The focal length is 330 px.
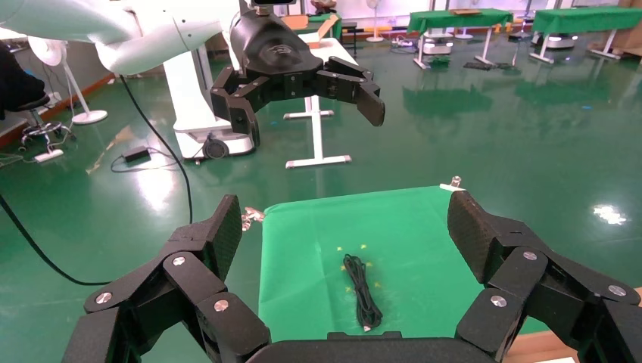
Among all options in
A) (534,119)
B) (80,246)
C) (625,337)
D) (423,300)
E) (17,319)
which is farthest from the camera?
(534,119)

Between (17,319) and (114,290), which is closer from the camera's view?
(114,290)

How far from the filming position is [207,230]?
116 mm

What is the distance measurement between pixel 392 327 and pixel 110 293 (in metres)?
0.622

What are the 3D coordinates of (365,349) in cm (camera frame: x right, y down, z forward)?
(0.8, 3.3, 6.6)

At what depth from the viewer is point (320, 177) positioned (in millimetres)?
1960

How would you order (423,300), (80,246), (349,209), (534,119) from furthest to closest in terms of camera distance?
(534,119)
(80,246)
(349,209)
(423,300)

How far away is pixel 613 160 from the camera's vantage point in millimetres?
1958

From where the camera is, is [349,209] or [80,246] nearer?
[349,209]

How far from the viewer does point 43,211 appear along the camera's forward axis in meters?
1.810

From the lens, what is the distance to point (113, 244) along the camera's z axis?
1562mm

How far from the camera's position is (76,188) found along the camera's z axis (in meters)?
1.984

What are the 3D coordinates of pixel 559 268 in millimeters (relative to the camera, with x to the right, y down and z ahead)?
(70, 25, 97)

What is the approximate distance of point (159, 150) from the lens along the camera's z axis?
7.752ft

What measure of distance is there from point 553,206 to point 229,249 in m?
1.903

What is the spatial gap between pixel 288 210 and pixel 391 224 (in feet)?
0.942

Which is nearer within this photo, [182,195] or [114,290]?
[114,290]

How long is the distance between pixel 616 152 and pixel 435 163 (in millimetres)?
1143

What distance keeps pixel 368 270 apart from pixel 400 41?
14.855 ft

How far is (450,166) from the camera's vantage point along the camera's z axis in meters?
1.976

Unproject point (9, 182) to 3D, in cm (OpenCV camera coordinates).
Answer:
(-199.0, -1.6, 207.6)

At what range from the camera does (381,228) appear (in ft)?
2.828

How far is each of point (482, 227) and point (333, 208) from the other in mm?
823
